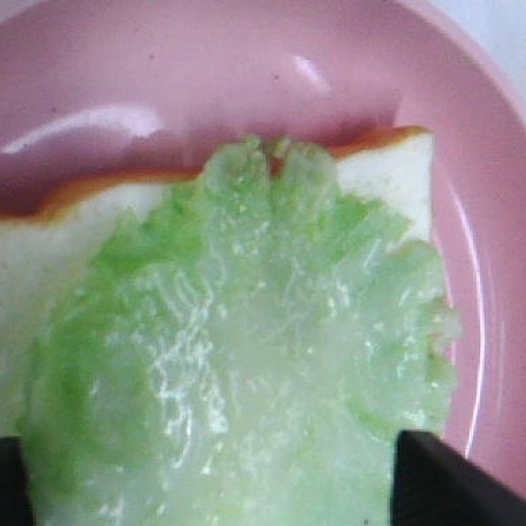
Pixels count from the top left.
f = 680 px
Please tell me the depth of the plate at (42, 93) as seen from the camera. [cm] Answer: 13.2 cm
Quick one: lateral offset from the jaws to the plate at (42, 93) in cm? Answer: 3.2 cm to the left
